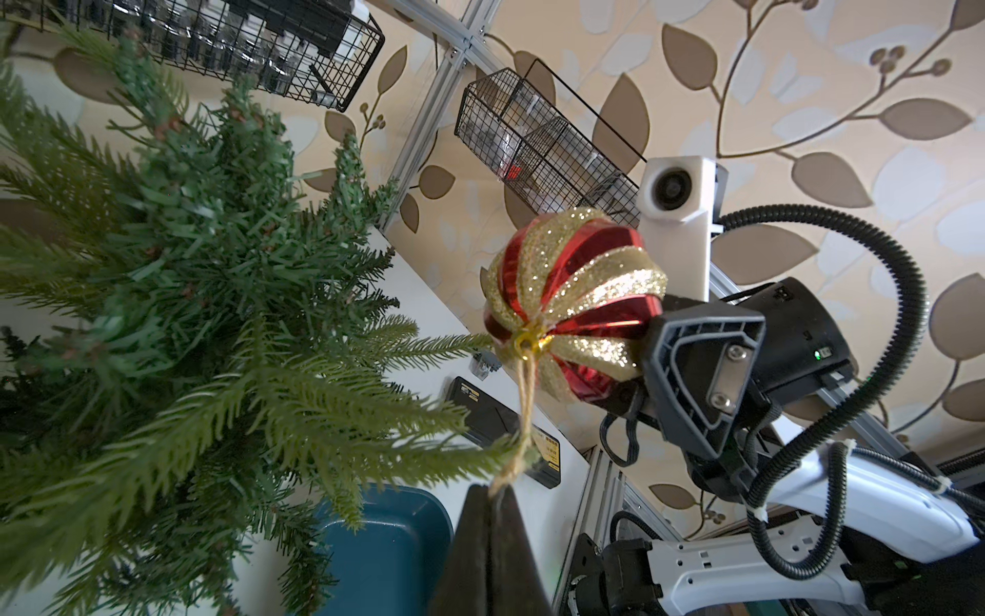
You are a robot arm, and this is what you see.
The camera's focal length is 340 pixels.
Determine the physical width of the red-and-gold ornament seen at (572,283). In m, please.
Looks like 0.069 m.
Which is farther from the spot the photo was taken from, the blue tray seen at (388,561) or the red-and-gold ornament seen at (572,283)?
I'd go with the blue tray.
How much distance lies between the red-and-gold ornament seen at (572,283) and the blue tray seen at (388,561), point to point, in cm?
Roughly 42.4 cm in a straight line.
